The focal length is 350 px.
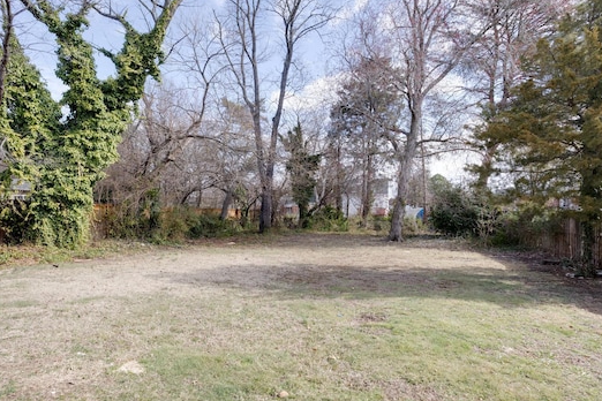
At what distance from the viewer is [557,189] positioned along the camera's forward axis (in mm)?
7271

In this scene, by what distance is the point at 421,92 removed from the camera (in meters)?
15.0

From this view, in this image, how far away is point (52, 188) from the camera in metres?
9.18

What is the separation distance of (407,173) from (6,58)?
13.8 m

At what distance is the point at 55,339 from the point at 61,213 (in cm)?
736

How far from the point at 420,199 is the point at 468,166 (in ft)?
49.1

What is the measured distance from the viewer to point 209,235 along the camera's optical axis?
15.3 meters

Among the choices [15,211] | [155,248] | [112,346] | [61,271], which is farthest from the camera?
[155,248]

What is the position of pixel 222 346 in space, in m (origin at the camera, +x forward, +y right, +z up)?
(3.33, -0.77, -1.42)

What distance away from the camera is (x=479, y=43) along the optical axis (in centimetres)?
1484

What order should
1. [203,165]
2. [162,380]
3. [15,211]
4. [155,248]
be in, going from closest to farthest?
1. [162,380]
2. [15,211]
3. [155,248]
4. [203,165]

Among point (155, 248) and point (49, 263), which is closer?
point (49, 263)

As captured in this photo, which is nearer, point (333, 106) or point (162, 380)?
point (162, 380)

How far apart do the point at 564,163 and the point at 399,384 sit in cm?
655

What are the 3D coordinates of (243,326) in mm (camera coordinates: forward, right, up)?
(3930, -656, -1442)

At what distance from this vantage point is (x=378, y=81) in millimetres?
15839

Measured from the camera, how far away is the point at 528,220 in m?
12.1

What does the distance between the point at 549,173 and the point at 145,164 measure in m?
11.5

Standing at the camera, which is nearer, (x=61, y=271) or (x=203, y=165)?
(x=61, y=271)

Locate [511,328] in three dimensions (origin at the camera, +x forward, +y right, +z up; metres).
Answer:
(4.09, 2.37, -1.46)

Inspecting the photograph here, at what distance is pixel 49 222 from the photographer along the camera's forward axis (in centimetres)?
921

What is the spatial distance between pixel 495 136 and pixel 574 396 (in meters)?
6.11

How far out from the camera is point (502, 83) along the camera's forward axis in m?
13.2
